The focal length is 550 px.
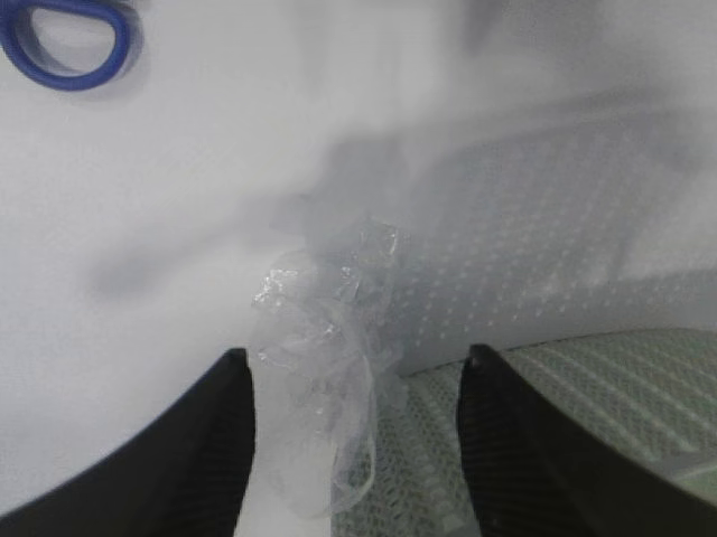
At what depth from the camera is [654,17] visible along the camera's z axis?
0.205 meters

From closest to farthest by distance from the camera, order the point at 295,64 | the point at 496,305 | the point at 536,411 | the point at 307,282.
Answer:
the point at 536,411
the point at 295,64
the point at 307,282
the point at 496,305

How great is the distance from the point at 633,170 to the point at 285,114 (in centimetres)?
14.0

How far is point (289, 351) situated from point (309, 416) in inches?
1.16

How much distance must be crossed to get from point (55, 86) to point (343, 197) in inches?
3.74

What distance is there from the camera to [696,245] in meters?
0.239

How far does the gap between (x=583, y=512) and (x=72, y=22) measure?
17.8cm

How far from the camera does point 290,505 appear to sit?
0.229m

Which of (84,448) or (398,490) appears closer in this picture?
(398,490)

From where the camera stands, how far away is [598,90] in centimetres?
20.9

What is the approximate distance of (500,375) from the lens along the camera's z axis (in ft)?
0.336

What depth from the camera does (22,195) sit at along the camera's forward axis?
6.83 inches

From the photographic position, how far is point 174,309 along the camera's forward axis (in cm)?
19.5

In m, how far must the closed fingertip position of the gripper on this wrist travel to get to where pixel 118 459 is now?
0.055

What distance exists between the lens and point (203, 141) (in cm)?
18.2

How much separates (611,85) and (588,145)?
23 mm

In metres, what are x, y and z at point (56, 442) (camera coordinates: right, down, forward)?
(-0.109, 0.070, 0.198)

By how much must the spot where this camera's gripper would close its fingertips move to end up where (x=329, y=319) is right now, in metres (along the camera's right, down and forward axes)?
(-0.010, 0.002, 0.088)

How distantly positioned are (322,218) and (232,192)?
0.033m

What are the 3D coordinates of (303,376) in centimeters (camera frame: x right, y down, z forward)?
(-2.2, 5.0, 21.1)

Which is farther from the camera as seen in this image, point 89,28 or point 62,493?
point 89,28

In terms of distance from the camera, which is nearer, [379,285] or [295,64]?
[295,64]

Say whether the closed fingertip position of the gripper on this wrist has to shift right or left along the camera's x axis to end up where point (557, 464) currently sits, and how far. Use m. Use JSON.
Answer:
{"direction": "right", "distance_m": 0.028}

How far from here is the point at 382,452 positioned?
180mm

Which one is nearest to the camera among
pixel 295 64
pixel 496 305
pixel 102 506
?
pixel 102 506

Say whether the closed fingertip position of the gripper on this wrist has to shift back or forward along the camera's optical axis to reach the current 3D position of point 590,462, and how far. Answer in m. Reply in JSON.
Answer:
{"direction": "back", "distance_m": 0.046}

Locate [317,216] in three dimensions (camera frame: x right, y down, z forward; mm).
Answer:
(-15, -11, 197)
